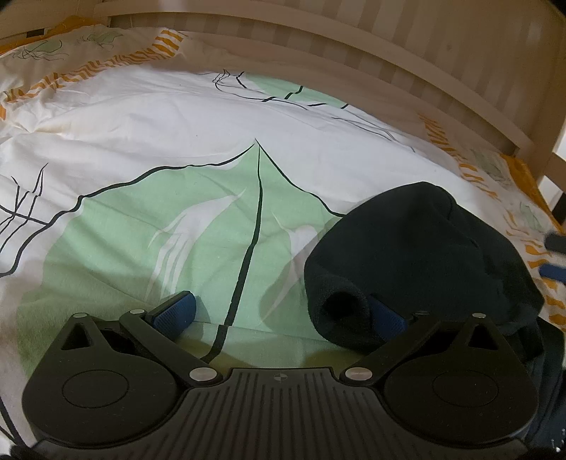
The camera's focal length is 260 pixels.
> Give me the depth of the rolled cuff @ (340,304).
I'd say 4.8 inches.
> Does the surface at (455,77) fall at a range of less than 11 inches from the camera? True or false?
False.
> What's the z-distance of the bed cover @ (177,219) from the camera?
It's roughly 5.7 inches from the lens.
